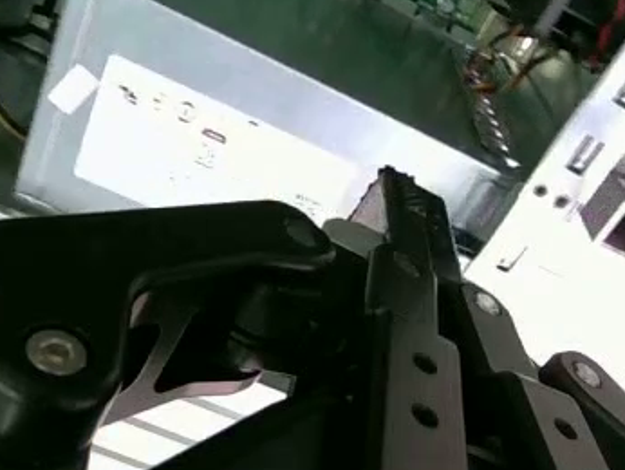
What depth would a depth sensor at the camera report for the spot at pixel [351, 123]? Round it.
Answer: around 21 centimetres
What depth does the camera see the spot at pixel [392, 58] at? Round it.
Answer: around 27 centimetres
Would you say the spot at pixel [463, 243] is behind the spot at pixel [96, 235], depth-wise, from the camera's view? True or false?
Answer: true
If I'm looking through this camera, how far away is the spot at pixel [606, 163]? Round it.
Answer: around 20 centimetres
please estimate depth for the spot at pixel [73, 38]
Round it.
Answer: around 21 centimetres
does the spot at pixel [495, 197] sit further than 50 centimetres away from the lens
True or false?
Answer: false
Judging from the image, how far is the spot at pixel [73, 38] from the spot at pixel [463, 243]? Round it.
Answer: around 13 centimetres
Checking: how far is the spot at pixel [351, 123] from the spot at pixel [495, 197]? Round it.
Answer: around 5 centimetres
